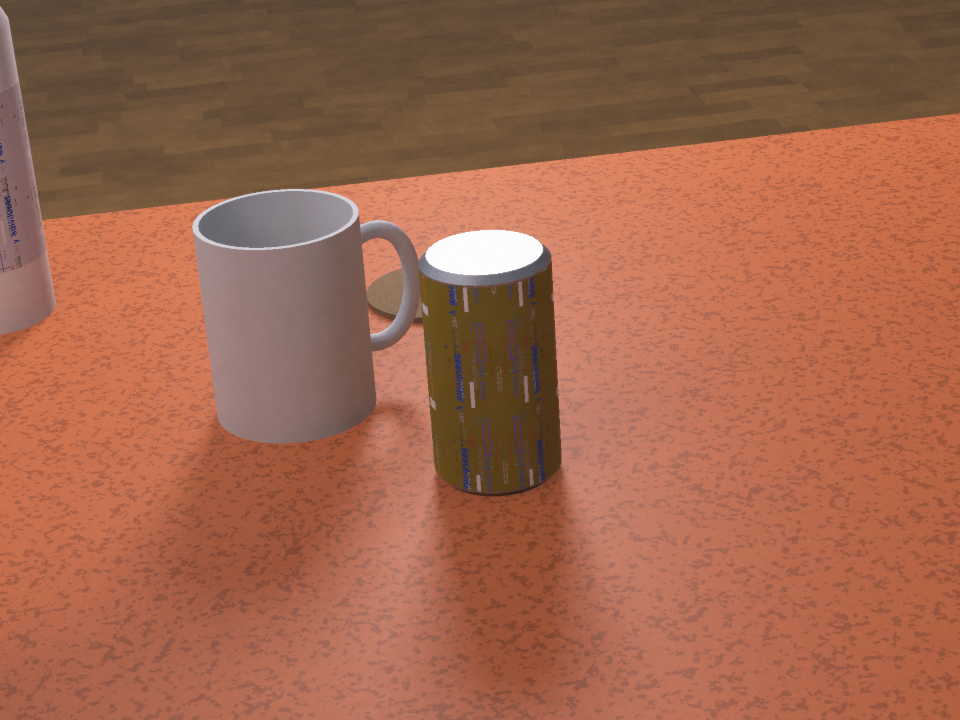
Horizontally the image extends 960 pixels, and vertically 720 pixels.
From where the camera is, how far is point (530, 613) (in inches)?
35.98

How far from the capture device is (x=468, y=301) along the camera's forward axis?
0.966 metres

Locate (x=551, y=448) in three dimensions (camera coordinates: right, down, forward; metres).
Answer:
(0.036, 0.045, 1.016)

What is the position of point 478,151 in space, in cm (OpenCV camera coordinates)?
(-0.3, -35.9, 344.6)

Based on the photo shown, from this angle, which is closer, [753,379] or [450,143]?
[753,379]

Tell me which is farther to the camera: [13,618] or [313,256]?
[313,256]

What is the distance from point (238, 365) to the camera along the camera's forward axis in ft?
3.512

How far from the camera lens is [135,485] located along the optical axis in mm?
1050

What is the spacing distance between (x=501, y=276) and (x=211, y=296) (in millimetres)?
184

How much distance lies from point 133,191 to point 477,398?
2472 mm

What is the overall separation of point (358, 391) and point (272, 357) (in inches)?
2.23

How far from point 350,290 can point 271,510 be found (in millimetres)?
130

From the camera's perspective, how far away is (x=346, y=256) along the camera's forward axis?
106.0cm

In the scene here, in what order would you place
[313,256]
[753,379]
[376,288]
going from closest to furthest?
[313,256] → [753,379] → [376,288]

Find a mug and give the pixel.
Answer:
[294,312]

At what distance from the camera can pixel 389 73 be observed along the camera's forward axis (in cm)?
389.3

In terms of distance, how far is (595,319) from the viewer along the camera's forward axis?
3.954 ft

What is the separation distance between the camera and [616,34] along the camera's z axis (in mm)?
4038
